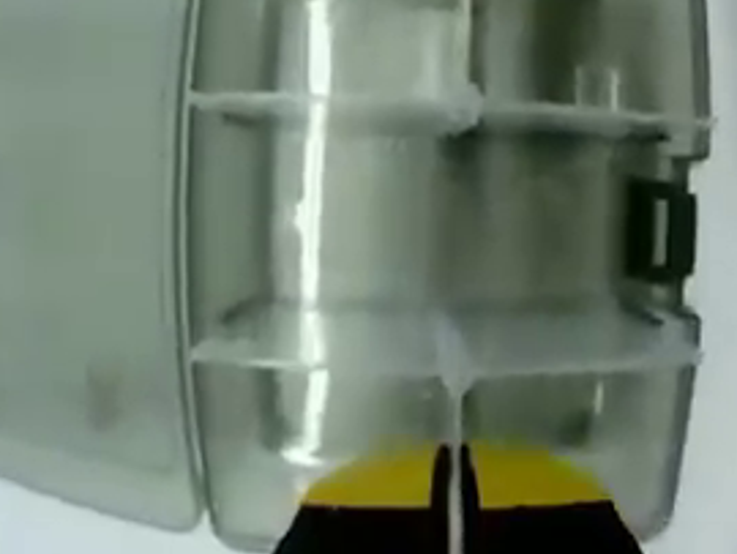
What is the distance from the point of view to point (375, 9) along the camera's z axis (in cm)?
15.5

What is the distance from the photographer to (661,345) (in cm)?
12.4

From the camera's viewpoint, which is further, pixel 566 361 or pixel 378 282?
pixel 378 282

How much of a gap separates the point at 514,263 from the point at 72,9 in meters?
0.15

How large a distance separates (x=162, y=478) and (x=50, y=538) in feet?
0.32

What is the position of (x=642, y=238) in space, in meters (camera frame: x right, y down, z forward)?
(0.075, -0.009, 0.147)

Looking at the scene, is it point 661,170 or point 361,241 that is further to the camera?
point 361,241

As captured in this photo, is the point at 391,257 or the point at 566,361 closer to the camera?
the point at 566,361

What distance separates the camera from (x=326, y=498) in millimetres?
92

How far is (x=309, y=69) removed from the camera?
6.26 inches

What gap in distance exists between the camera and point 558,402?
0.17 metres

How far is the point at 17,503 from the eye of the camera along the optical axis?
0.625 ft

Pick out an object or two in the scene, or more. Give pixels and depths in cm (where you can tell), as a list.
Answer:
- clear box (446, 216)
- thin divider (457, 347): 13.8 cm

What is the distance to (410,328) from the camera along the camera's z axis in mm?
157

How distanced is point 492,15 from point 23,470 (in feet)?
0.66

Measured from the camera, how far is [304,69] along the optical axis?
0.522ft

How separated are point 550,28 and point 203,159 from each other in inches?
4.11

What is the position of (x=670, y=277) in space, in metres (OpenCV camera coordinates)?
(0.073, 0.002, 0.128)
